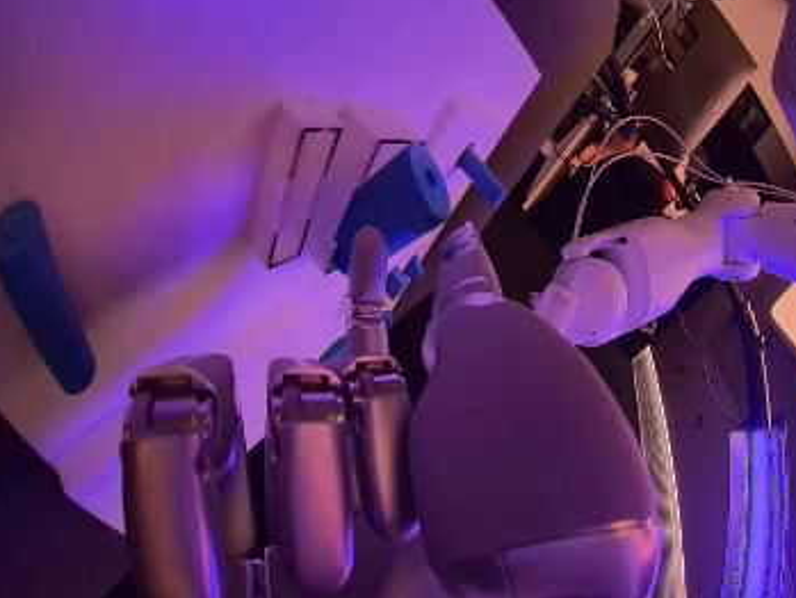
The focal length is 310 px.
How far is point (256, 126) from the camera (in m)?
0.08
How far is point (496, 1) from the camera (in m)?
0.12
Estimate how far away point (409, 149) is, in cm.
11.9
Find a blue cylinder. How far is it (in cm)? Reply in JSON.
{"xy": [404, 201], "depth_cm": 12.1}
